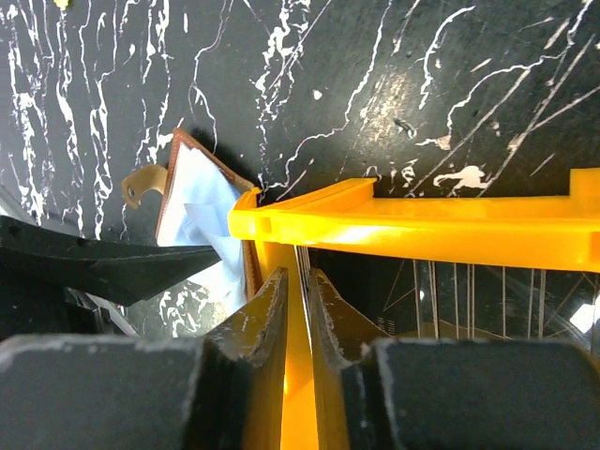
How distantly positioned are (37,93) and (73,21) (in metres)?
0.11

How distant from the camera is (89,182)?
341 millimetres

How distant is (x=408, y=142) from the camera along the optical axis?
164 millimetres

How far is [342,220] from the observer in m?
0.10

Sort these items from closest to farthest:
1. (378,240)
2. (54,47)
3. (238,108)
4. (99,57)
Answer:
(378,240) < (238,108) < (99,57) < (54,47)

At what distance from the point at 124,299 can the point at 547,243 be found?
23.8 centimetres

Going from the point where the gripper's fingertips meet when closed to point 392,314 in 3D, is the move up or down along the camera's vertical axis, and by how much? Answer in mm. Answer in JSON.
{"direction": "down", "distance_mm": 25}

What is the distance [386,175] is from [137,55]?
0.20m

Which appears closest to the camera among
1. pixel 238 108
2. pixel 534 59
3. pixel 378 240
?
pixel 378 240

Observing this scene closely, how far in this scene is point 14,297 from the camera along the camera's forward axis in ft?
0.58

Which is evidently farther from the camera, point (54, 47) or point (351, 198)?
point (54, 47)

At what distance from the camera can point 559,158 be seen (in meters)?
0.13

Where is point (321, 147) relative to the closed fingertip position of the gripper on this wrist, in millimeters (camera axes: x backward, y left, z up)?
(-41, -11, 61)

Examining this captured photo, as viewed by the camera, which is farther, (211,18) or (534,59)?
(211,18)

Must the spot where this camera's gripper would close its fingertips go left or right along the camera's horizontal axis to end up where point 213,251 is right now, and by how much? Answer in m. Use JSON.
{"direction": "left", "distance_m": 0.055}

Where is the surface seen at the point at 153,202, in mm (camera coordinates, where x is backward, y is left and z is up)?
(-289, 119, 21)

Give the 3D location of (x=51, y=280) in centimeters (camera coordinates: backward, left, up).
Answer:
(-20.0, 13.9, -2.9)

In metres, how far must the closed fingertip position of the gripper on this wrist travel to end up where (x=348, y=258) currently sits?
0.05

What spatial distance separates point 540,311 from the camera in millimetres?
147

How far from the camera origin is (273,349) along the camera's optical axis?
8.3cm

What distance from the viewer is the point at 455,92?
147 mm

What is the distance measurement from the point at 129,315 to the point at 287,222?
12.53 inches

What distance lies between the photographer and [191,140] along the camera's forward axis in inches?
9.19

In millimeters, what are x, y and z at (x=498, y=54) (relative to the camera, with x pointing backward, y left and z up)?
(-136, -73, 65)

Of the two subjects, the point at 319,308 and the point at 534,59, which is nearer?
the point at 319,308

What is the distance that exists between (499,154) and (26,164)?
0.47 metres

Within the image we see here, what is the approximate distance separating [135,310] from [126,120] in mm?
185
